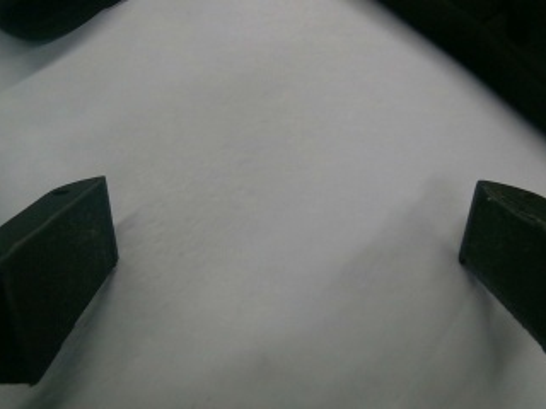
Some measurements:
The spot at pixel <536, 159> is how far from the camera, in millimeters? 117 mm.
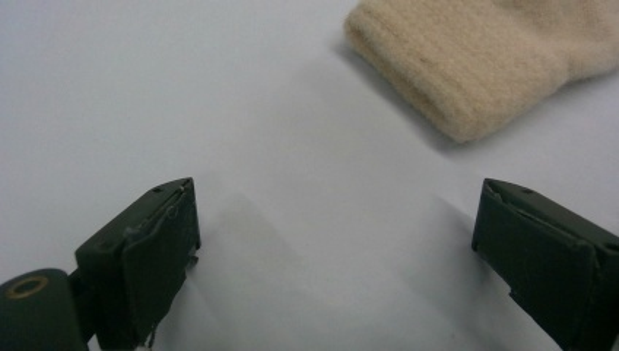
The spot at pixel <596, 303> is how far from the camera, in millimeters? 56 mm.
